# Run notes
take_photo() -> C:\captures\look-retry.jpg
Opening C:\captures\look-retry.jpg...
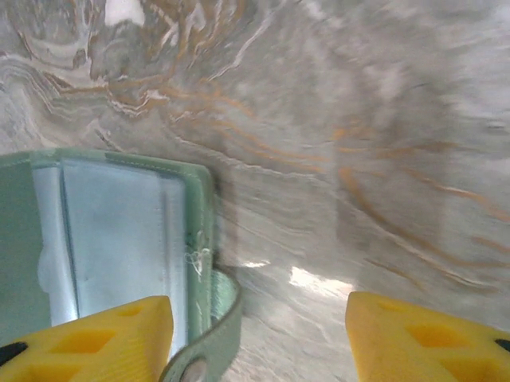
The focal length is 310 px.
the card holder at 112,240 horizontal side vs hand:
left
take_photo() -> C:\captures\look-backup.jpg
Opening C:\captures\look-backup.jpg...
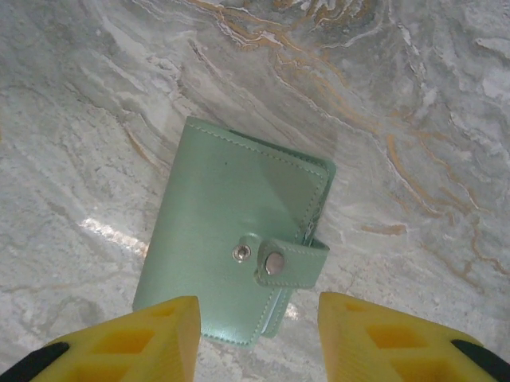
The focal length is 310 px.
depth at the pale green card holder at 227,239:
149 mm
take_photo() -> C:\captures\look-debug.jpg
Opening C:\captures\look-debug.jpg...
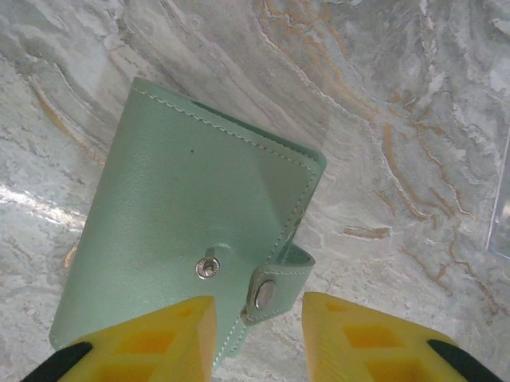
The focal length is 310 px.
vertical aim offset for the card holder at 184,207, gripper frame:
22 mm up
